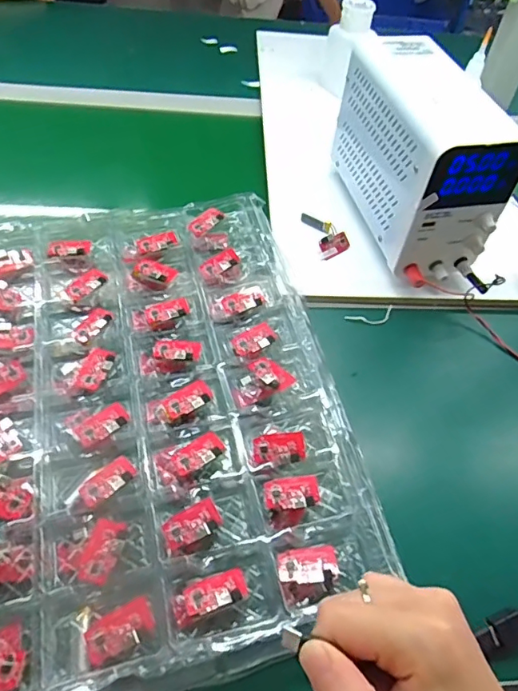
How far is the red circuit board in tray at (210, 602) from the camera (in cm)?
29.4
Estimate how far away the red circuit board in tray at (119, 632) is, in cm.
28.4
